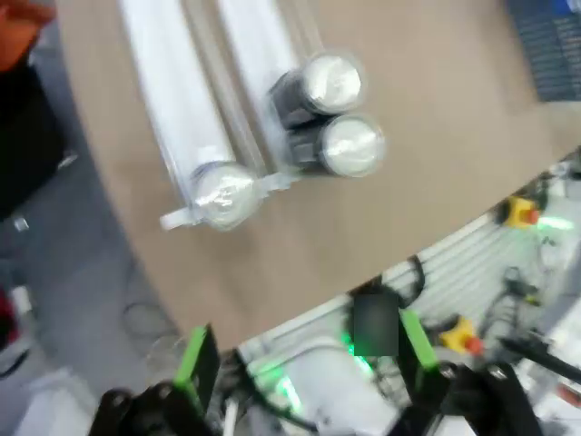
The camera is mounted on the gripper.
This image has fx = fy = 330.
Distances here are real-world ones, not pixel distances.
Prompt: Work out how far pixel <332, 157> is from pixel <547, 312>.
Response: 1141 mm

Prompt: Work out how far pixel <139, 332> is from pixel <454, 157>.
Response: 1329 mm

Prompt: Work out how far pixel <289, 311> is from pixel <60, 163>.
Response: 778 mm

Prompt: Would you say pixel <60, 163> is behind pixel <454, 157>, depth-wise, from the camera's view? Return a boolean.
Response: true

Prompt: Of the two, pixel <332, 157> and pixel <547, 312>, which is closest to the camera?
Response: pixel <332, 157>

